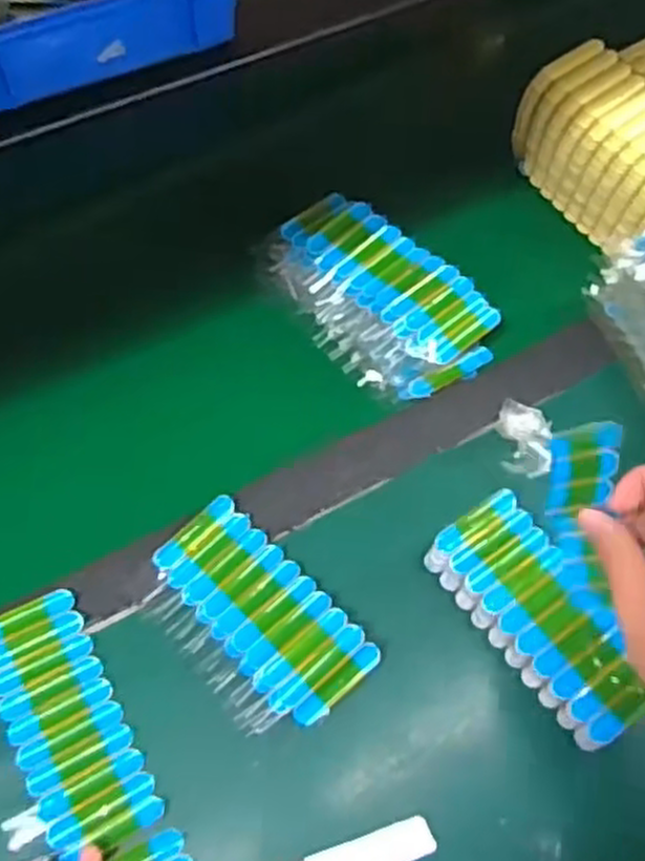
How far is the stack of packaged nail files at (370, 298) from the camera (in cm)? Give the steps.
Edge pixels: (301, 212), (468, 378)
Actual span ≈ 17.9 cm
Span in the image = √((468 - 301)² + (378 - 212)²) = 235 px
Focal length ≈ 810 px
Depth = focal length × actual span / span in the image = 810 × 17.9 / 235 = 61.7 cm
